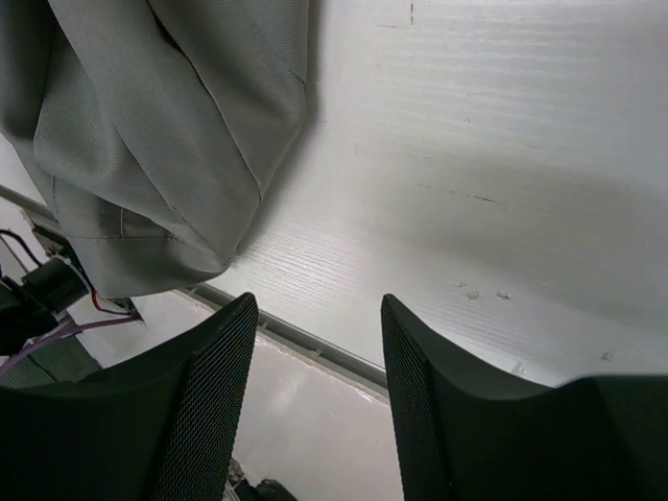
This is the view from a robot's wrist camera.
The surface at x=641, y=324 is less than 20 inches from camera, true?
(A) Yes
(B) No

A

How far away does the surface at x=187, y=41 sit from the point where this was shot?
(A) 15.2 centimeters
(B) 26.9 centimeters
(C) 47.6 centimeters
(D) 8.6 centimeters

A

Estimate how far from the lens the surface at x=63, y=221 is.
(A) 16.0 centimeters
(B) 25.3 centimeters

B

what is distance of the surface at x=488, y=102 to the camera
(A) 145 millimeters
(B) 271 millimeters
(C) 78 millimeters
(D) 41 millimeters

A

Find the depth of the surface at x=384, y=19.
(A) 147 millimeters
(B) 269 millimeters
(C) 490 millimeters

A

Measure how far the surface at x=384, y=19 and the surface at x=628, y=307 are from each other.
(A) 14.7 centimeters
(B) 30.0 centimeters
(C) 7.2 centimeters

A

